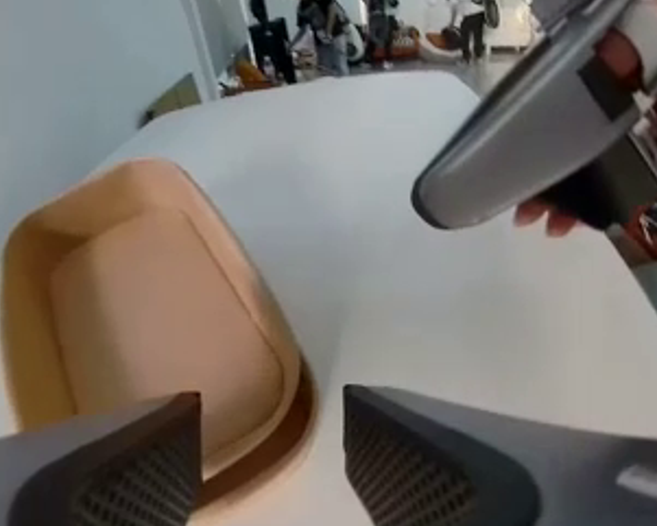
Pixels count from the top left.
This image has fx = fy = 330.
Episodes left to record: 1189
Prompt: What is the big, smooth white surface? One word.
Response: Table

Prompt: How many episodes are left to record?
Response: There are 1189 episodes left to record.

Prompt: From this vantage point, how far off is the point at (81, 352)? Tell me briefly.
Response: Roughly 13.9 centimeters.

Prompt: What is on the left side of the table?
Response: It is an empty peach-coloured tray with rounded corners.

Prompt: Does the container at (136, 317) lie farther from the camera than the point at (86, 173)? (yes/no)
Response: no

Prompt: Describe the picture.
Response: A gripper with dark textured fingers is over a white table holding an empty peach tray, with a grey device held at the upper right and people in the background.

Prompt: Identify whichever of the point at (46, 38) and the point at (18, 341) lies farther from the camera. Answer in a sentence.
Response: The point at (46, 38) lies farther out.

